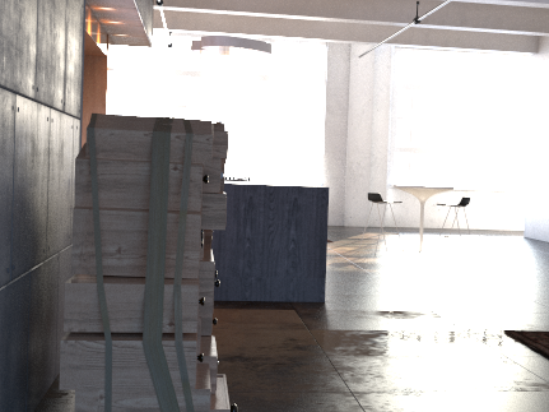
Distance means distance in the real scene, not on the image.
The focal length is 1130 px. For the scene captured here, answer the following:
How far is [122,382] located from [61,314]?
2057 millimetres

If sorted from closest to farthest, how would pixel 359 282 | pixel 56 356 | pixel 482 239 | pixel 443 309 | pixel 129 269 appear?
pixel 129 269 → pixel 56 356 → pixel 443 309 → pixel 359 282 → pixel 482 239

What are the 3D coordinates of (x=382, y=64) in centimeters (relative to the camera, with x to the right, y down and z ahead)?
(222, -292, 2324)

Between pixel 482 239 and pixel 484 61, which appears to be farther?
pixel 484 61

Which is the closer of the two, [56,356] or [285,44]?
[56,356]

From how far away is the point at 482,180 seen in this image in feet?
77.9

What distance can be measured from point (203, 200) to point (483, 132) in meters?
19.6

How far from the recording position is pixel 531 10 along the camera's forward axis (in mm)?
17734

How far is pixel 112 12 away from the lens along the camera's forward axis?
12.6 metres

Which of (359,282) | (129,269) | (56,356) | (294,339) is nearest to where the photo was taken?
(129,269)

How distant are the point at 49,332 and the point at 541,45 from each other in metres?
16.4

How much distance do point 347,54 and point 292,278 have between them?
14.3 metres

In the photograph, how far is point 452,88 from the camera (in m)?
23.6

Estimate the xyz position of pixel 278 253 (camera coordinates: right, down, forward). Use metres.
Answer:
(0.04, 0.39, 9.44)

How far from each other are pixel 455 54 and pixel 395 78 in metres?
1.39

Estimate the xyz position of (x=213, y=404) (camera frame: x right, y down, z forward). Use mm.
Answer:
(-231, 771, 4459)

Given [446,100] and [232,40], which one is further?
[446,100]

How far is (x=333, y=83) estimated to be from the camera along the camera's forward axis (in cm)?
2319

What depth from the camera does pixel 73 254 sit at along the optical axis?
14.3 ft

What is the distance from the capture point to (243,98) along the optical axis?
75.7 feet

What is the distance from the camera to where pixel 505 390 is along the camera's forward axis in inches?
223

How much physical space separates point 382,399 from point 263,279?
4084 millimetres

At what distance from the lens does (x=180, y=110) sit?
75.9 feet
